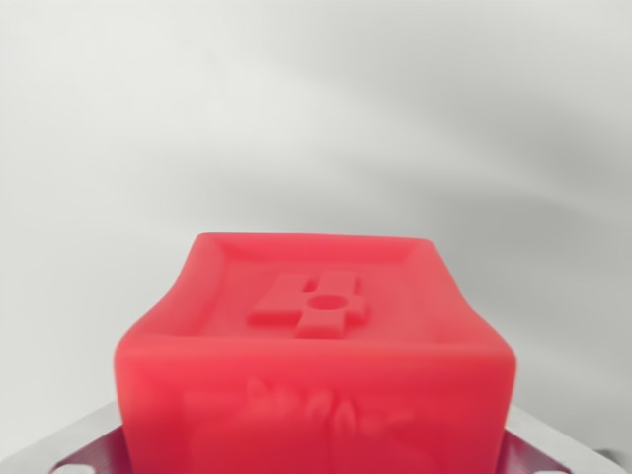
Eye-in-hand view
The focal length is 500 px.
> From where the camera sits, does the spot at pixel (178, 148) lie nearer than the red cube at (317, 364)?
no
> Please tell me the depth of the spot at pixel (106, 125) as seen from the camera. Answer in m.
That's 0.246 metres.
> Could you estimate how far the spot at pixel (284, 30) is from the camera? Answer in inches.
Depth: 9.2 inches.
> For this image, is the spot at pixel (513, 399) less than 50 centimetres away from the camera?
yes
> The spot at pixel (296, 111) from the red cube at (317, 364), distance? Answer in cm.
Around 19.2 centimetres, point to point.
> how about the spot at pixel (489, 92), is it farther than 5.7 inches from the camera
yes
